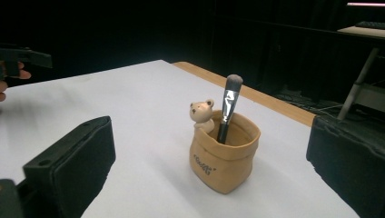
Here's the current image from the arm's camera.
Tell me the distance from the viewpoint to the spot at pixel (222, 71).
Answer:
173 cm
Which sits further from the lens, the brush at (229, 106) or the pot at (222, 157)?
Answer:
the brush
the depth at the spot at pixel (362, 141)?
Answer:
6 cm
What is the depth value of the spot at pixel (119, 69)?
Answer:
61 cm
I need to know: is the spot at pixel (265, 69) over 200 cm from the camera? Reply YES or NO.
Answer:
NO
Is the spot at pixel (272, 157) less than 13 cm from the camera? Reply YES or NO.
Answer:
NO
